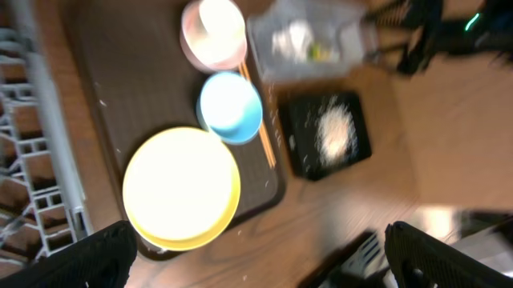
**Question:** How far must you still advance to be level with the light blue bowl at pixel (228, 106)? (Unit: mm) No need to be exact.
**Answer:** 396

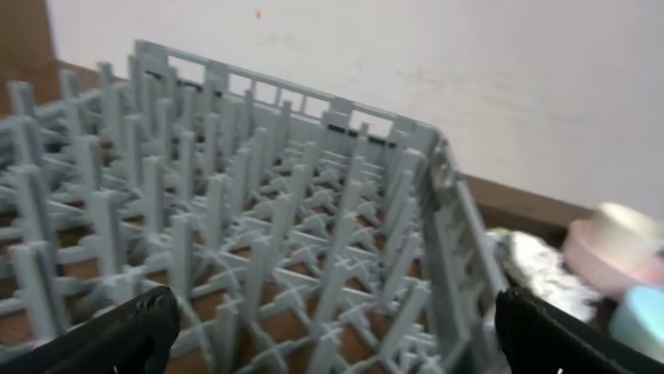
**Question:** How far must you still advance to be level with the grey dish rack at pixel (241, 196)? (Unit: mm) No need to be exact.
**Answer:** 223

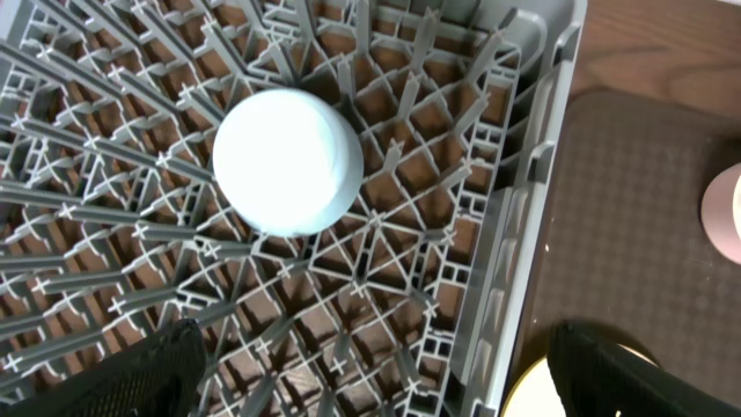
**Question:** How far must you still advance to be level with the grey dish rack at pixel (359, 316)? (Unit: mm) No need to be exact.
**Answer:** 197

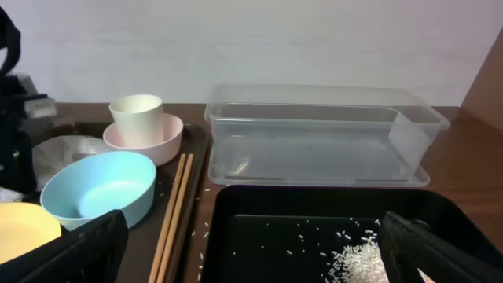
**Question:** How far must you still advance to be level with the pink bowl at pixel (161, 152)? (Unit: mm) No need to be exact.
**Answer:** 266

